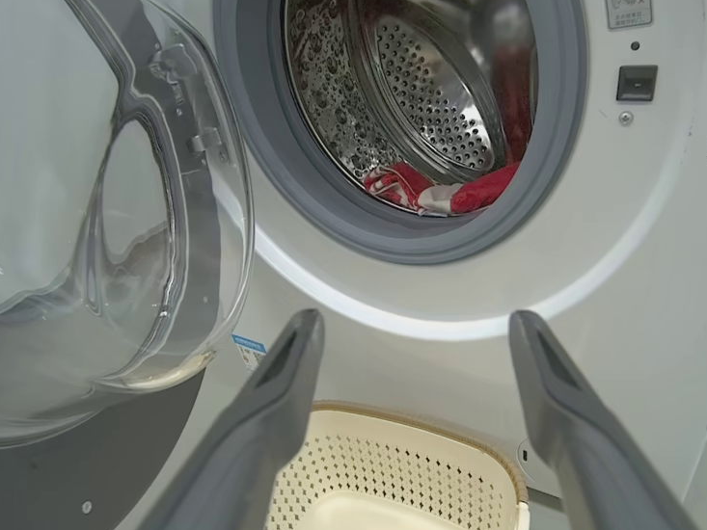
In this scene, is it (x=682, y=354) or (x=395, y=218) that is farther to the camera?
(x=395, y=218)

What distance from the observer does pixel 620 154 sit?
292 millimetres

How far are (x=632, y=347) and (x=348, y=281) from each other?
27.3cm

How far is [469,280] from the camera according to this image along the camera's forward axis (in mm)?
414

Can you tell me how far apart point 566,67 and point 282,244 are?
33.5 centimetres

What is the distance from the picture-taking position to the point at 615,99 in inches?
10.93

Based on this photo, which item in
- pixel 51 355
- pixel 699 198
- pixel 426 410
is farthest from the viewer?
pixel 426 410

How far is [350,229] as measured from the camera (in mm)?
467

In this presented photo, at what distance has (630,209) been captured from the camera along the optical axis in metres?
0.302

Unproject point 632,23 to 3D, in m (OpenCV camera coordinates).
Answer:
(0.156, -0.136, 0.254)

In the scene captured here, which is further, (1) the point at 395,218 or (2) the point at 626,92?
(1) the point at 395,218

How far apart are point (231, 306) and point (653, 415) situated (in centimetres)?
34.3

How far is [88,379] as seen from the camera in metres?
0.243

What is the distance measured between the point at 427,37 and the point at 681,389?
0.567m

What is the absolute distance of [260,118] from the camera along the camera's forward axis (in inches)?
18.08

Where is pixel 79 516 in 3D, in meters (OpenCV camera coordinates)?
(-0.162, 0.149, 0.285)

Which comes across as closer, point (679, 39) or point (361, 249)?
point (679, 39)

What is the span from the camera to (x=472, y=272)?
0.407m

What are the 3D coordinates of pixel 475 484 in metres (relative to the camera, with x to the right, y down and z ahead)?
(0.119, 0.215, 0.450)

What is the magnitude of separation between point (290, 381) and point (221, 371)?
73.8 cm

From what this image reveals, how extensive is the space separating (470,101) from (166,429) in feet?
1.936

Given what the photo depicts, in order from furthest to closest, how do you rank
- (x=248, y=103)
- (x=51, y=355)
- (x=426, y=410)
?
(x=426, y=410)
(x=248, y=103)
(x=51, y=355)

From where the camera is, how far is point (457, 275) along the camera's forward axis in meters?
0.417
